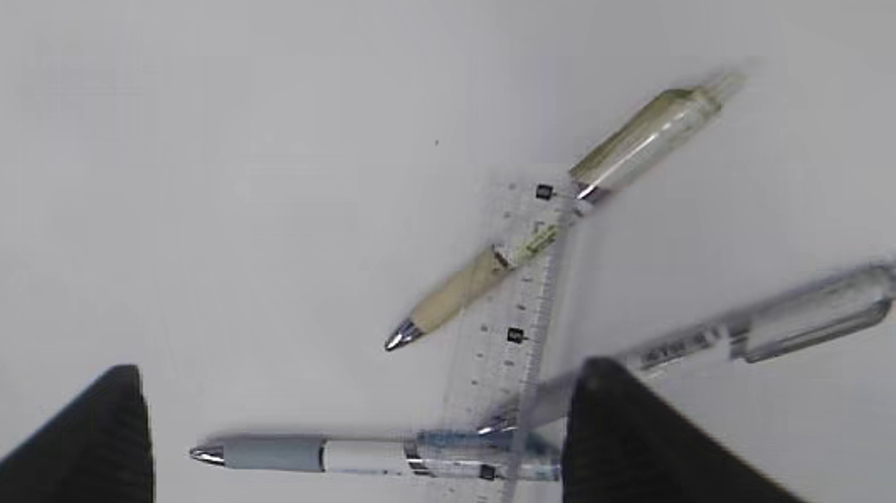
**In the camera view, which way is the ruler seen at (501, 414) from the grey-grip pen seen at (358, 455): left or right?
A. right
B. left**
A. right

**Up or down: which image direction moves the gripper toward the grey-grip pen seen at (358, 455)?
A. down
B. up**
A. down

